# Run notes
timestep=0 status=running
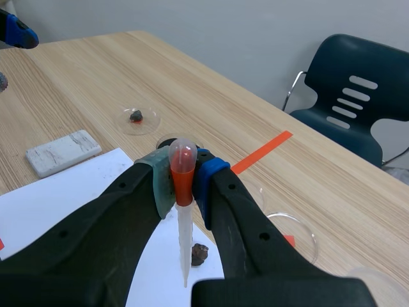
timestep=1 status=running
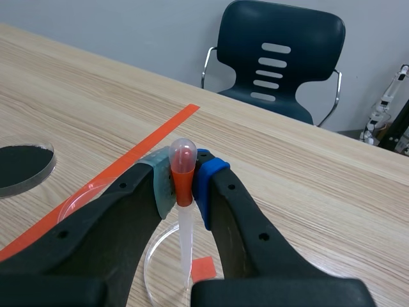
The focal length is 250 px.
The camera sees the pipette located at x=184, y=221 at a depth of 126 mm.
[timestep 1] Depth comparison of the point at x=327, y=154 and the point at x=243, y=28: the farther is the point at x=243, y=28.
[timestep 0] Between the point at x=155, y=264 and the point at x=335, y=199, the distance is 324 mm.
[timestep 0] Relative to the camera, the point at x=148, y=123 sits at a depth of 518 mm.
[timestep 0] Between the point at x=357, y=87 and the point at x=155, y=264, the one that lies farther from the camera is the point at x=357, y=87.
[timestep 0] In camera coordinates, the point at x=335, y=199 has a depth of 442 mm.
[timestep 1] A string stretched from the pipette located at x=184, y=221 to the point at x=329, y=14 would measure 990 mm.
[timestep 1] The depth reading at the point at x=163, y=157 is 98 mm.
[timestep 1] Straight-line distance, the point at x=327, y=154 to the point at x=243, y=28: 717 mm.
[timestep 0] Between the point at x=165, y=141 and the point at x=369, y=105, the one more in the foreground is the point at x=165, y=141.
